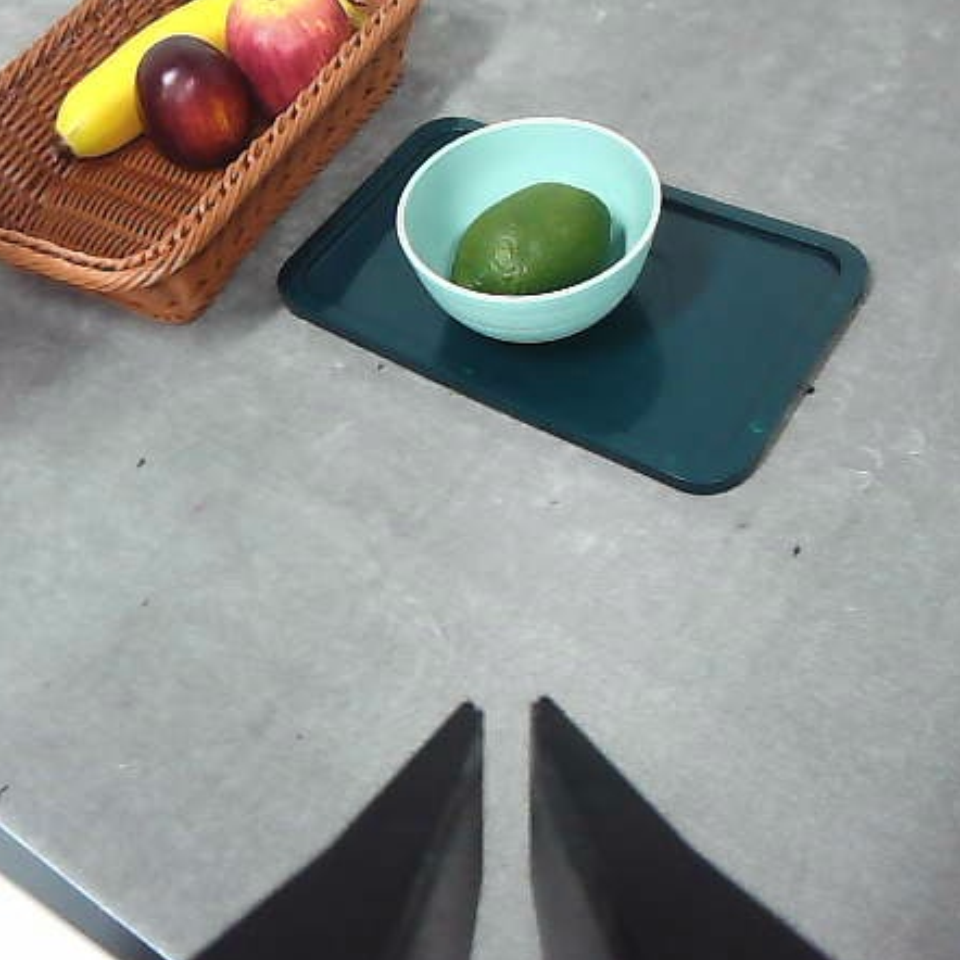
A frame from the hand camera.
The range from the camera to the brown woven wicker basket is 554 mm.
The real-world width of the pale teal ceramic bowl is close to 116 mm.
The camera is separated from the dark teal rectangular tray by 463 mm.
